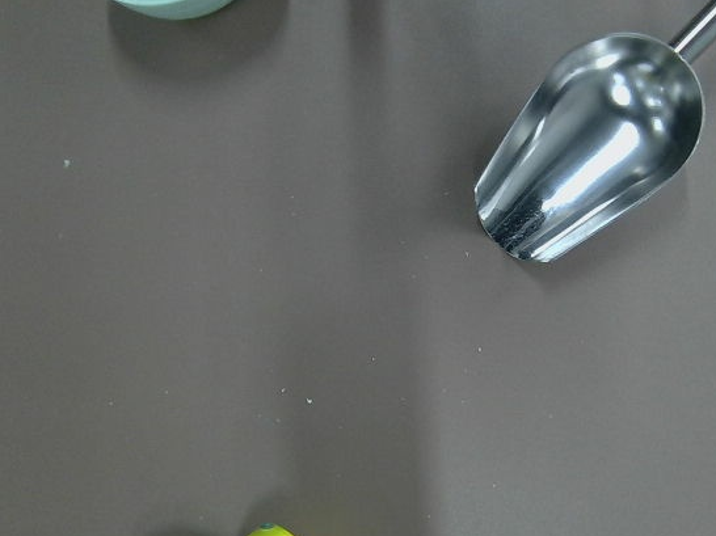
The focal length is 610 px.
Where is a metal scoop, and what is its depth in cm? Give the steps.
Location: (590, 147)
Endpoints: (566, 56), (691, 155)
Apparent span = √((691 − 566)² + (155 − 56)²) = 159 px
Actual span ≈ 9.5 cm
Distance = focal length × actual span / apparent span = 610 × 9.5 / 159 = 36.4 cm
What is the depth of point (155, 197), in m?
0.428
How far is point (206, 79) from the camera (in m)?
0.431
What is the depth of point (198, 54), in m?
0.433
